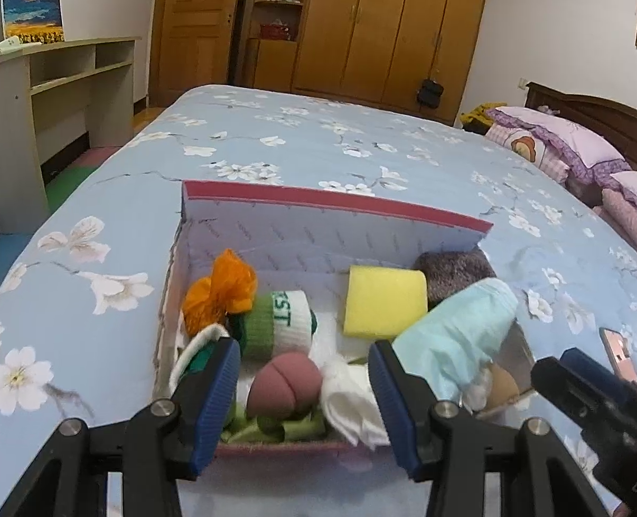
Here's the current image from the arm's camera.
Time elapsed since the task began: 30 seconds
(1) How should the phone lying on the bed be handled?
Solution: Gently, without pressing the screen
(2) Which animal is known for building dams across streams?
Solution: The beaver
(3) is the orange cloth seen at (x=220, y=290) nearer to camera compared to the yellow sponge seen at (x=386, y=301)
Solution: Yes
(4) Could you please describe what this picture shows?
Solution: An open box filled with assorted soft, colourful items rests on a floral bedspread in a bedroom, with black gripper parts visible in the foreground.
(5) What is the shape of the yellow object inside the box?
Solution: Roughly a rectangular block
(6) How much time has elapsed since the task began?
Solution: 30 seconds have elapsed since the task began.
